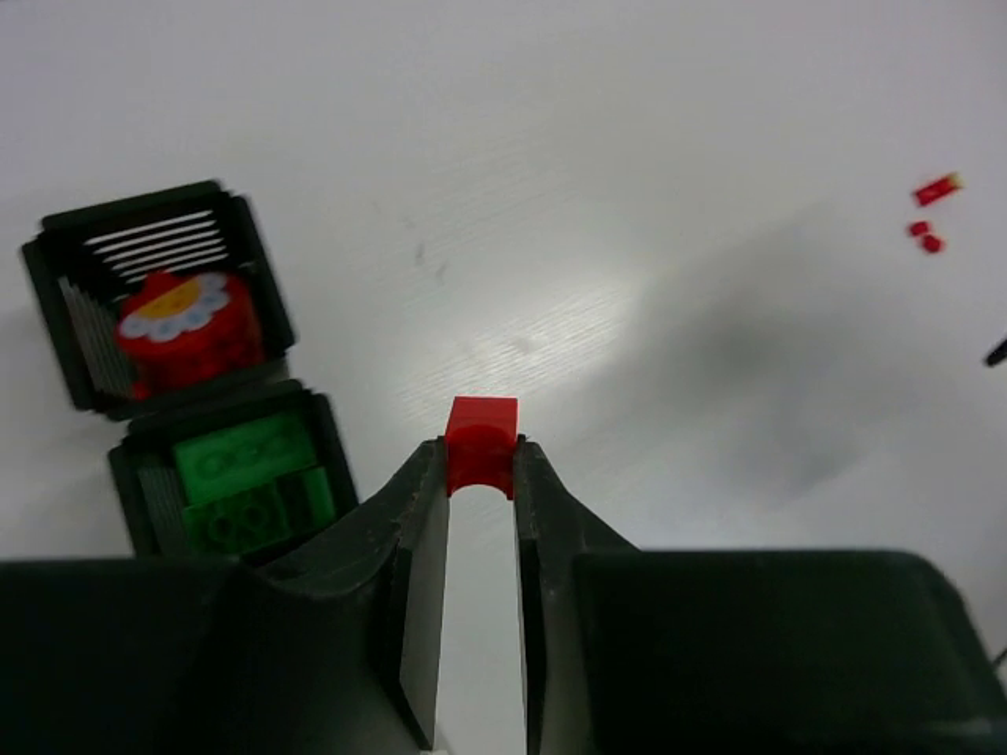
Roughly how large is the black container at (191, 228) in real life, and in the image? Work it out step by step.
Real size ≈ 8.6 cm
Opposite edges: (128, 198), (191, 401)
Size in pixels = √((191 − 128)² + (401 − 198)²) = 213 px
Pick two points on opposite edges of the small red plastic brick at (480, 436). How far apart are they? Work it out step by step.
Real size ≈ 2.0 cm
Opposite edges: (479, 484), (482, 399)
Size in pixels = √((482 − 479)² + (484 − 399)²) = 85 px
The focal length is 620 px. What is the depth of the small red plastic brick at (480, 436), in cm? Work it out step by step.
Distance = focal length × real size / size in pixels = 620 × 2.0 / 85 = 14.6 cm
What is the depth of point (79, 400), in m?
0.232
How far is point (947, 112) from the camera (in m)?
0.562
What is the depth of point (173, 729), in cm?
3.1
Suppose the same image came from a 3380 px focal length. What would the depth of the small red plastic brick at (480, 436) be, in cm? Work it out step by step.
Distance = focal length × real size / size in pixels = 3380 × 2.0 / 85 = 79.5 cm
